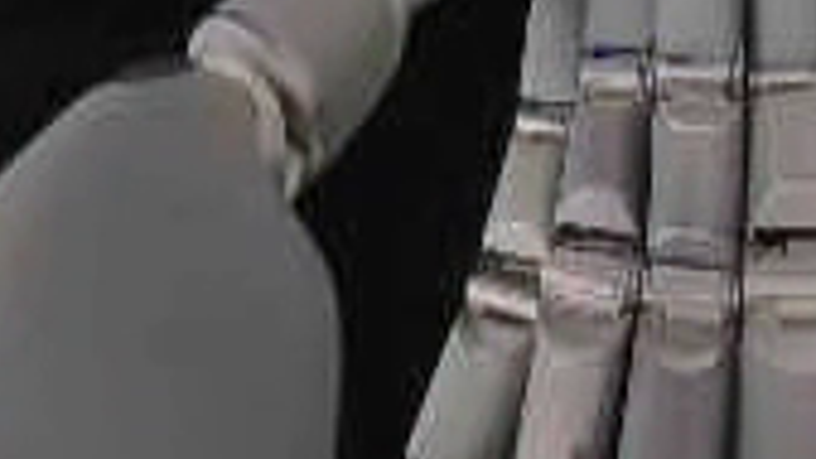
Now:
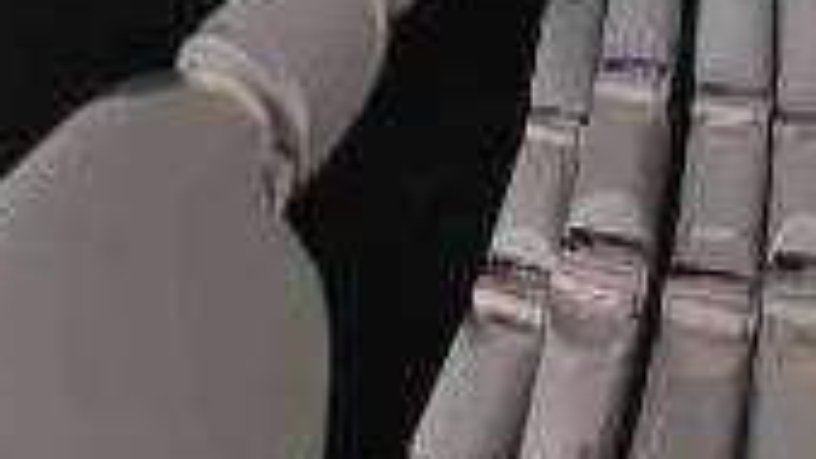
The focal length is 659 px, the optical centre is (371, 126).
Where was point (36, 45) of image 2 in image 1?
out of view
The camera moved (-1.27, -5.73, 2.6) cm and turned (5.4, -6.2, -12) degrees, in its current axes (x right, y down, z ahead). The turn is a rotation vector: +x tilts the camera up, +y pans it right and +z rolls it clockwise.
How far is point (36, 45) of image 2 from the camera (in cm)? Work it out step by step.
In image 1: out of view, so can't triangulate
Estimated depth ≈ 101.4 cm
